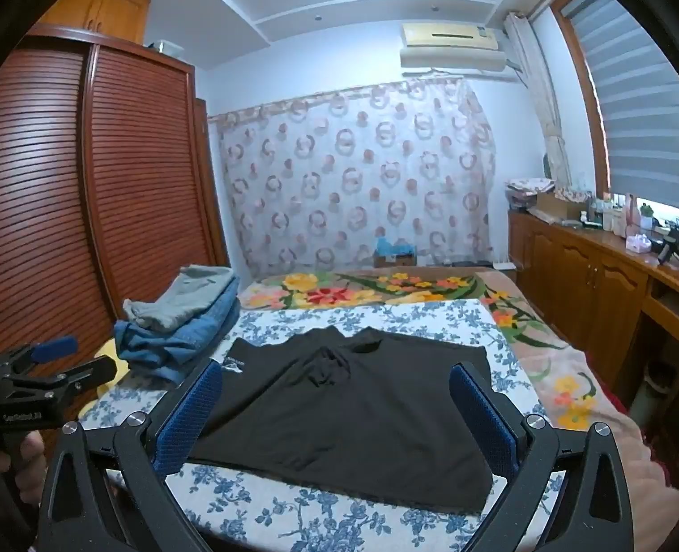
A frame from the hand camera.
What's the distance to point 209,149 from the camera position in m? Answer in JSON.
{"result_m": 2.11}
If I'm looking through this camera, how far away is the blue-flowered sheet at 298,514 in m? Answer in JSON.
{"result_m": 0.18}
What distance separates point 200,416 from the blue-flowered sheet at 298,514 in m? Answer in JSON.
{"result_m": 0.19}
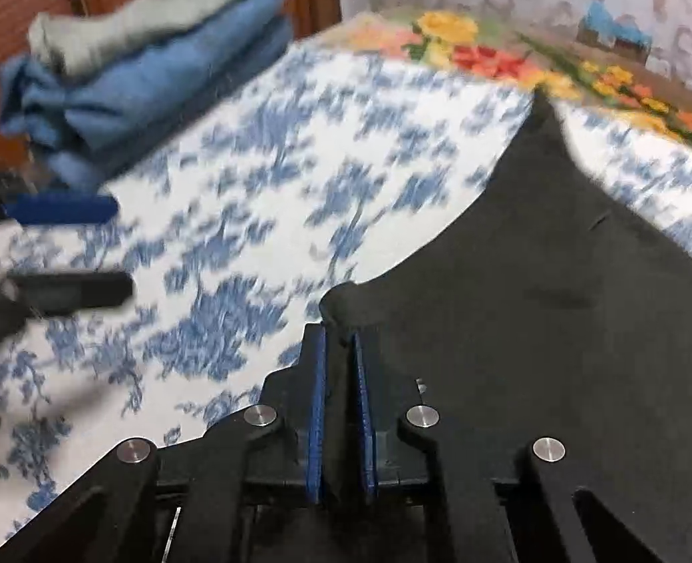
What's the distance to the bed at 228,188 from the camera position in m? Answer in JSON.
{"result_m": 0.25}
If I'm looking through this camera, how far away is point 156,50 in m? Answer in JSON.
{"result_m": 0.25}
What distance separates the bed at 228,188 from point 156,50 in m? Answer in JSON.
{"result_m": 0.13}
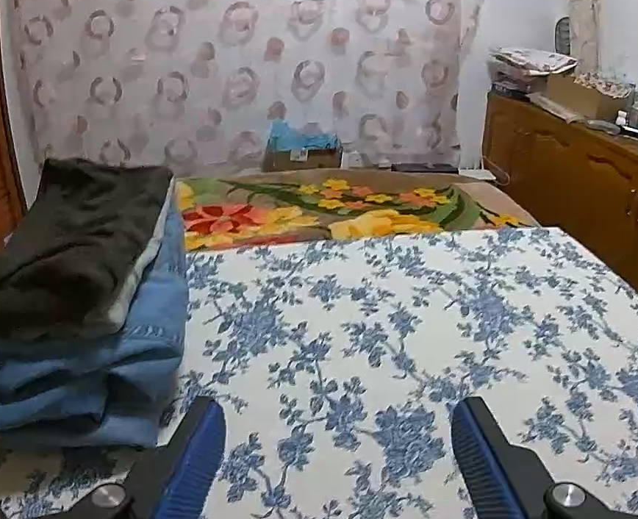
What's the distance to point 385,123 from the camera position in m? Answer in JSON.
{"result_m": 2.18}
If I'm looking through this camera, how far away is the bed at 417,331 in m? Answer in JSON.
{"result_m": 0.40}
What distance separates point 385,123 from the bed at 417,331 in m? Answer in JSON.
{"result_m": 1.94}
